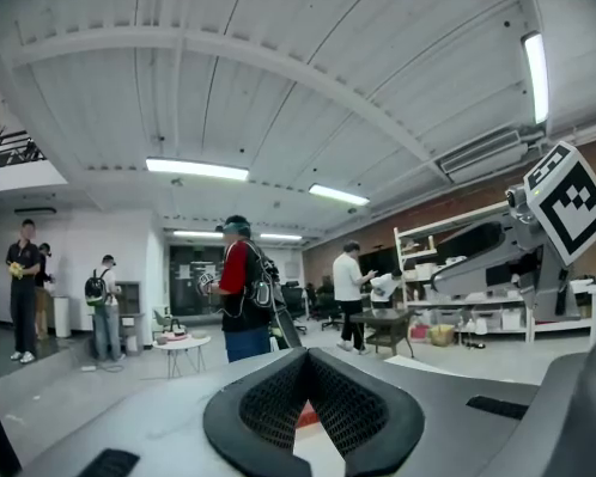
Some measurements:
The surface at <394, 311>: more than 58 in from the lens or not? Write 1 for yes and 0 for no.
1
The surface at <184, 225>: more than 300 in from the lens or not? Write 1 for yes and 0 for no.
0
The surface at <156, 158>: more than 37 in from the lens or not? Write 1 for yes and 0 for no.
1
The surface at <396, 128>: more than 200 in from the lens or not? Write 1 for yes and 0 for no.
0
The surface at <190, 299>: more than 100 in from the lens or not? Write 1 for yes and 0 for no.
1
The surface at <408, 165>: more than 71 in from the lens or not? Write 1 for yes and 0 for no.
1
